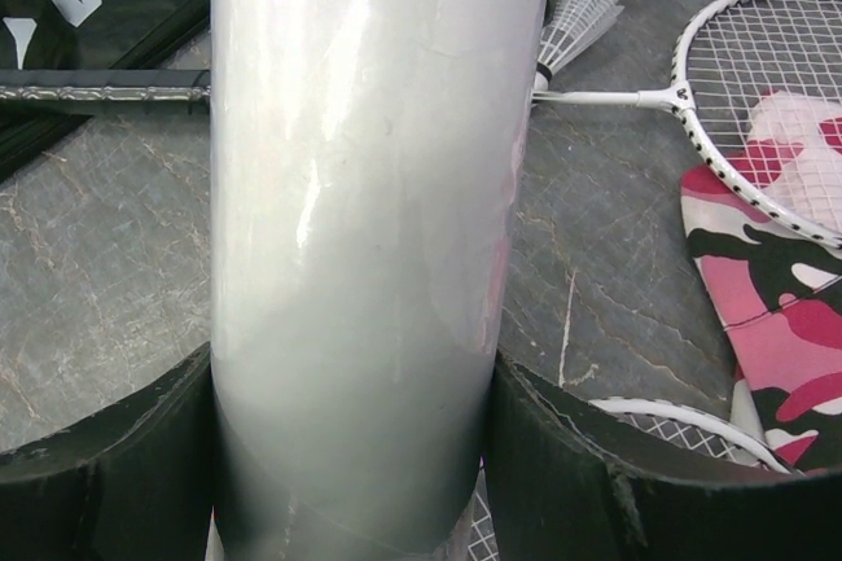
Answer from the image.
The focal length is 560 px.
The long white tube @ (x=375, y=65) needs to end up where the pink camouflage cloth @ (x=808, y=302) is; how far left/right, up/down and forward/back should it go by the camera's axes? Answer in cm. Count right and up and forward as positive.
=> 22.1, -4.1, 19.0
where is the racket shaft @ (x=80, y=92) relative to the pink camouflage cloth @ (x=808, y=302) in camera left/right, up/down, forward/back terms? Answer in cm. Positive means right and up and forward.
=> -38.3, 12.0, 4.6
